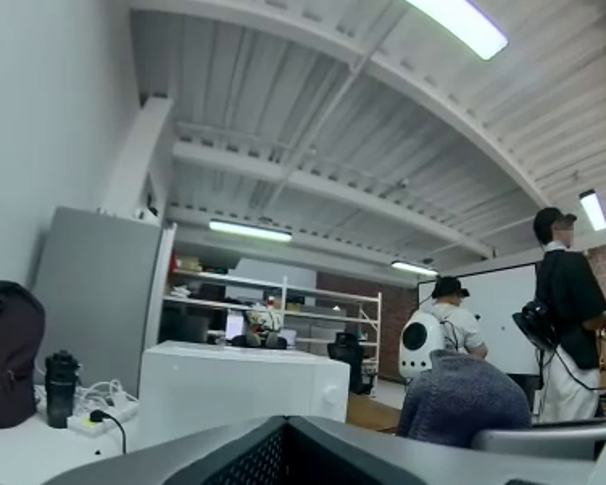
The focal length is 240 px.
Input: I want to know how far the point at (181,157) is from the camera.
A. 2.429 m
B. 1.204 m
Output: A. 2.429 m
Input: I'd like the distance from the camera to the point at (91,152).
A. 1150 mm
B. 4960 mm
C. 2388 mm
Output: A. 1150 mm
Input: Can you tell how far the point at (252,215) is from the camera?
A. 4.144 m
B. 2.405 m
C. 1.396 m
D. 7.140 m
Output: A. 4.144 m
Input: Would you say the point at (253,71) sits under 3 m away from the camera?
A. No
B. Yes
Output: B. Yes
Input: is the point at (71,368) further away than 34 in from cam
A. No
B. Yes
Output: A. No
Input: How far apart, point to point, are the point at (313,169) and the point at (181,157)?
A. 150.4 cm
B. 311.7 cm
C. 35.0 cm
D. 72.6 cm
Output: A. 150.4 cm
